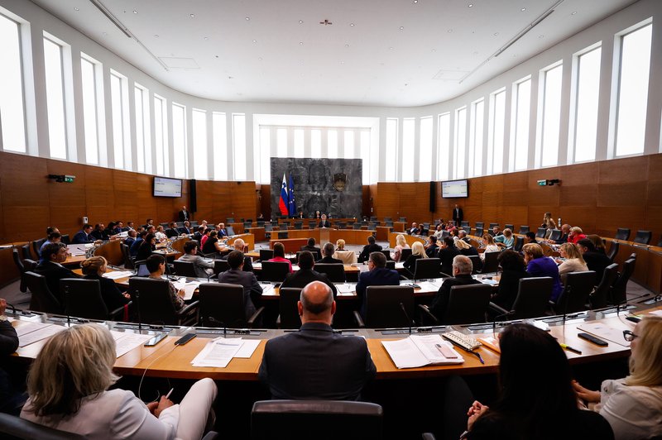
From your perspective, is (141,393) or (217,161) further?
(217,161)

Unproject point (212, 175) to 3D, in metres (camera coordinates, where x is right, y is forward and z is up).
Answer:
(-6.35, 15.00, 2.37)

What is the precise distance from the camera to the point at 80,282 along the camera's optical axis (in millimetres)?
2949

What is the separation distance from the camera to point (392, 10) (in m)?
7.55

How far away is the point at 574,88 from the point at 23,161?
16.3 metres

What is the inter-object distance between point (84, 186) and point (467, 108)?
16.1 m

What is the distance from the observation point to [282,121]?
16750mm

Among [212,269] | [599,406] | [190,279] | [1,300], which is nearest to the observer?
[599,406]

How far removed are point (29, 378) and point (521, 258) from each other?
408 cm

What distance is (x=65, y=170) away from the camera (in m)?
8.34

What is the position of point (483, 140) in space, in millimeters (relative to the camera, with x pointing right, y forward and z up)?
(7084, 13016, 3705)

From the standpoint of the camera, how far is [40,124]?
7574 mm

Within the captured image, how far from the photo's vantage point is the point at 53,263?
351cm

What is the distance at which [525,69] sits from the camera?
1075 cm

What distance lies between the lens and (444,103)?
15156 mm

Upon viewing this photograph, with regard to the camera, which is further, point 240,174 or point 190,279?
point 240,174

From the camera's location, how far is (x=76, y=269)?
5238 mm

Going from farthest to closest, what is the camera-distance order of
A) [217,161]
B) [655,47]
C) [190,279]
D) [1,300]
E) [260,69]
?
[217,161] → [260,69] → [655,47] → [190,279] → [1,300]

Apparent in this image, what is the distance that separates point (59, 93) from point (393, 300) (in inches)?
442

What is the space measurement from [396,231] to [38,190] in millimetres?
13124

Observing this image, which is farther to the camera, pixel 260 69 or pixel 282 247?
pixel 260 69

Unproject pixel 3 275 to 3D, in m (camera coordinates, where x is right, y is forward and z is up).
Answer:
(-6.50, 5.57, -1.09)

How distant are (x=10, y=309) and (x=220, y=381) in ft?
8.38
